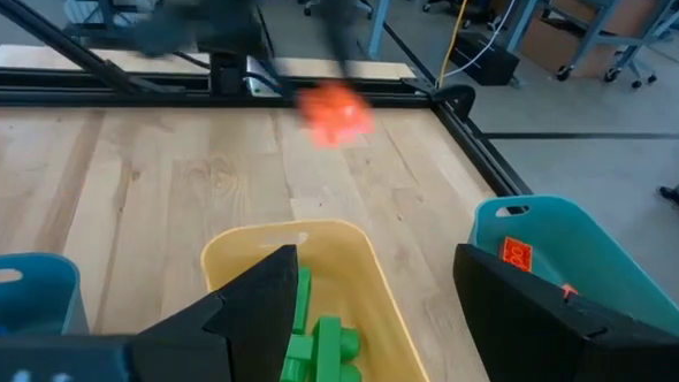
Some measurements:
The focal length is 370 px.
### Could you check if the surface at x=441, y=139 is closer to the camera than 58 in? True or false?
true

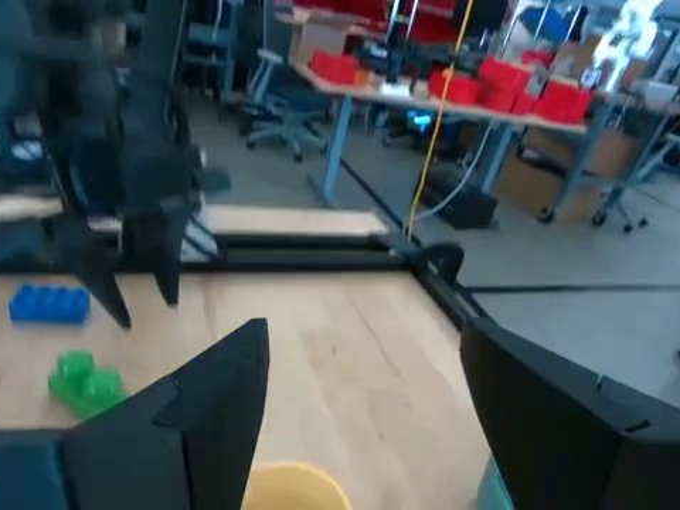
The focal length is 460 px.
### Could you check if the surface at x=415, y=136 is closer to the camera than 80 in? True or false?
false

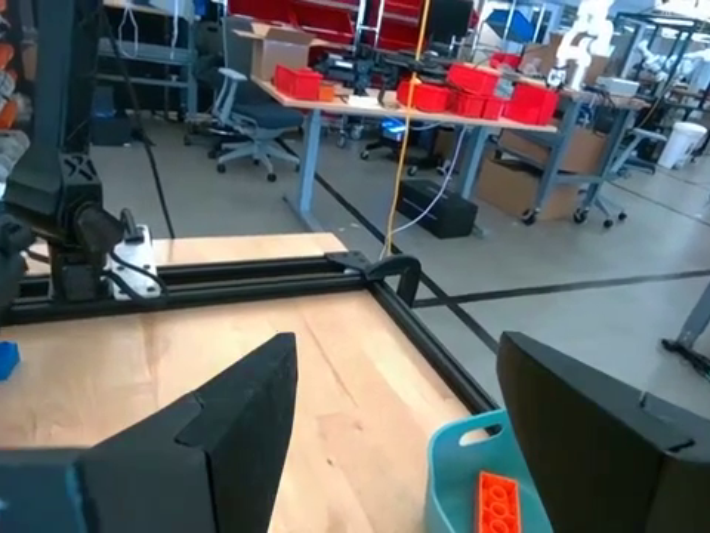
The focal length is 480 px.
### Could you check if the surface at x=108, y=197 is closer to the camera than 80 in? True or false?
false

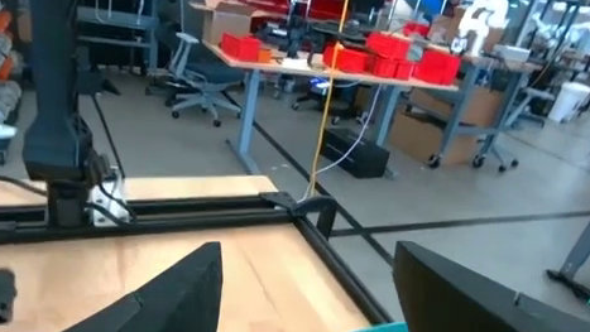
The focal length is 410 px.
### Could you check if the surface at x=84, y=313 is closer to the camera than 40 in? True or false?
true

